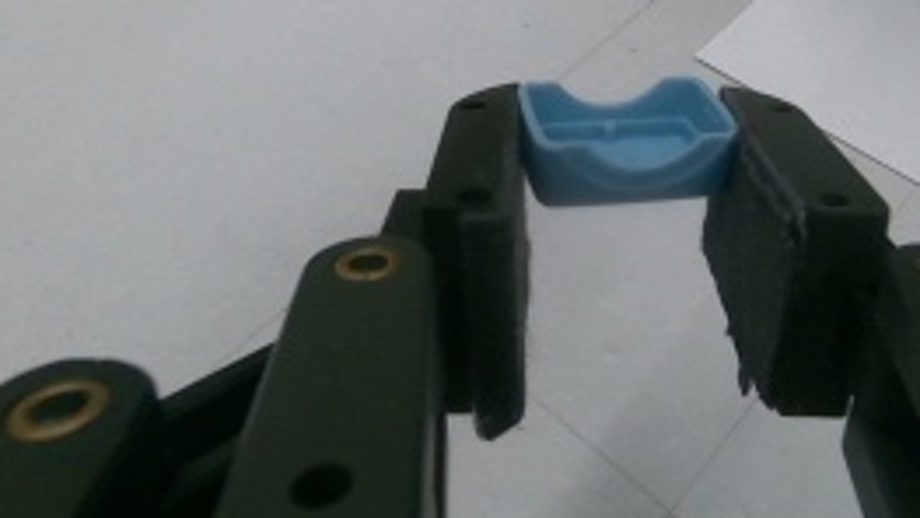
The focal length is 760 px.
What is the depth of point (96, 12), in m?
0.230
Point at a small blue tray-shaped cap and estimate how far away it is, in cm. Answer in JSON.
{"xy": [585, 166], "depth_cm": 9.5}
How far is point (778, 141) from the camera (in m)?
0.097
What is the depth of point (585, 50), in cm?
21.7
